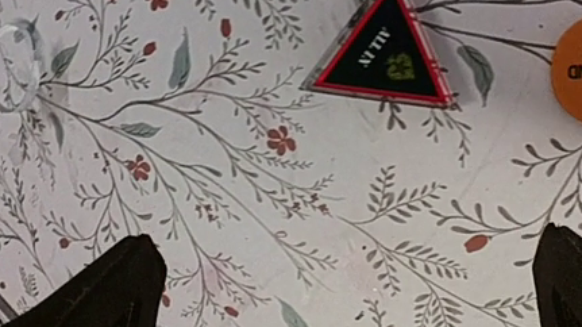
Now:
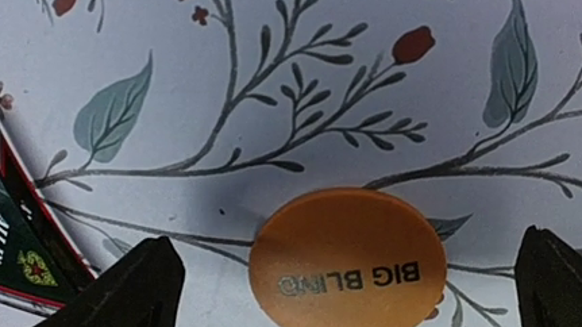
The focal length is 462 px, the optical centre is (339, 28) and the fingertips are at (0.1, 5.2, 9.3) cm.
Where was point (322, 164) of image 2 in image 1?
out of view
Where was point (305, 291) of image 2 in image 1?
out of view
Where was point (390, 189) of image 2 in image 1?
out of view
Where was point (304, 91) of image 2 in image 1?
out of view
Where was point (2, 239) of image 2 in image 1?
[377, 46]
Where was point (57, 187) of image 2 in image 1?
[434, 11]
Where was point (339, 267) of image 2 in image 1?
out of view
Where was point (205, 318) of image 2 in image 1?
[513, 104]
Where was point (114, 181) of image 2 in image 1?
[477, 7]
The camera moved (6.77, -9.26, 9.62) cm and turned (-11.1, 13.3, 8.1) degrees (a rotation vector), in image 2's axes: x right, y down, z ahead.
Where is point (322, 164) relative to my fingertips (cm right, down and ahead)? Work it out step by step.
In image 1: out of view, so can't triangulate
Estimated depth: about 10.2 cm
Right of the camera = (x - centre x) * depth / focal length = (322 - 339) * 10.2 / 462 = -0.4 cm
Down from the camera = (y - centre y) * depth / focal length = (164 - 28) * 10.2 / 462 = 3.0 cm
From the fingertips = (right, down, depth) - fingertips = (-0.4, 3.0, 10.2) - (0.1, 5.2, 9.3) = (-0.5, -2.2, 0.9) cm
Is that point where the fingertips would close? no
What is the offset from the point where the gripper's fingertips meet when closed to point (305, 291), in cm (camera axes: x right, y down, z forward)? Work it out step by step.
In image 1: out of view, so can't triangulate
Estimated depth: about 10.2 cm
Right of the camera: about -0.8 cm
Down from the camera: about 6.5 cm
From the fingertips = (right, down, depth) - fingertips = (-0.8, 6.5, 10.2) - (0.1, 5.2, 9.3) = (-0.9, 1.3, 0.9) cm
Is that point where the fingertips would close? maybe
